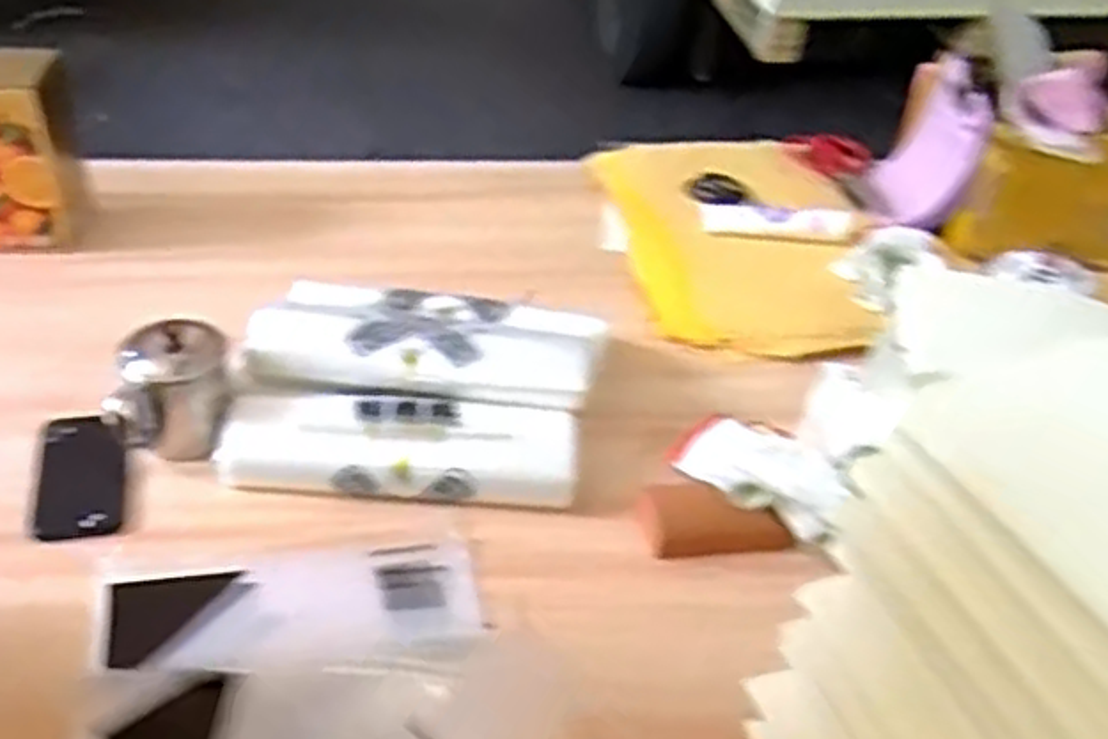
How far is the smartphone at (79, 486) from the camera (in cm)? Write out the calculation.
Edges: (79, 415), (79, 539)
Physical size across the line of sight ≈ 10.3 cm
Apparent size = 539 − 415 = 124 px
Focal length ≈ 1050 px
Depth = focal length × physical size / apparent size = 1050 × 10.3 / 124 = 87.2 cm
